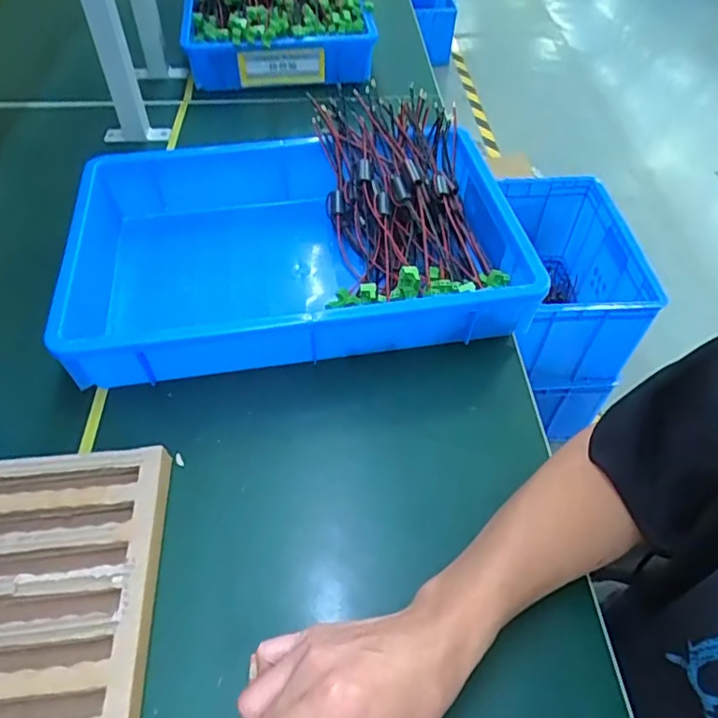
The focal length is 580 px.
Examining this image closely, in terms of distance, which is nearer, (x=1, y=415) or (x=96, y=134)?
(x=1, y=415)

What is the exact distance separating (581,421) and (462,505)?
79.9cm

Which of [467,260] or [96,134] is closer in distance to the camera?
[467,260]

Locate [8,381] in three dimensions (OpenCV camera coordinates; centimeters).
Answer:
(-33.7, 2.2, 55.4)

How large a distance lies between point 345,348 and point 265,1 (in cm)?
54.1

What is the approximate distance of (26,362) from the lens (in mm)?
560

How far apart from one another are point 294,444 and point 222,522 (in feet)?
0.292

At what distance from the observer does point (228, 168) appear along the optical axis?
0.637 meters

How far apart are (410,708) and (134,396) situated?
0.342 meters

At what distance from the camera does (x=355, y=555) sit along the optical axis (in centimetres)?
43.5

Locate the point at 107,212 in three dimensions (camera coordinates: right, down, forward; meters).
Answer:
(-0.269, -0.157, 0.617)

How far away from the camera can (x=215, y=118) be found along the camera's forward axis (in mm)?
799

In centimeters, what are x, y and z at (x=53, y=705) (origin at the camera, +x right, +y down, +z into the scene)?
(-19.1, 21.7, 36.1)

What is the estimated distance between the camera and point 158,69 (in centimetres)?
83.1

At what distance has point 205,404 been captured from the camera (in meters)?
0.515

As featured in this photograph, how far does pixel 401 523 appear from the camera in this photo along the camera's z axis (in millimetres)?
449

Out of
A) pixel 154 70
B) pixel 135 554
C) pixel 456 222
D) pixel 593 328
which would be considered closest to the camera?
pixel 135 554

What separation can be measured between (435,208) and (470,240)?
0.050 metres

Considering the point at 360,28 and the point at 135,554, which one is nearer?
the point at 135,554

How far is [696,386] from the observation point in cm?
36.3

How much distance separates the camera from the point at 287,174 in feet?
2.078

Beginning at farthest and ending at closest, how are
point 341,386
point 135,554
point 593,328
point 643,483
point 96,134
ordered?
point 593,328, point 96,134, point 341,386, point 135,554, point 643,483

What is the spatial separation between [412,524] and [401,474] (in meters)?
0.047
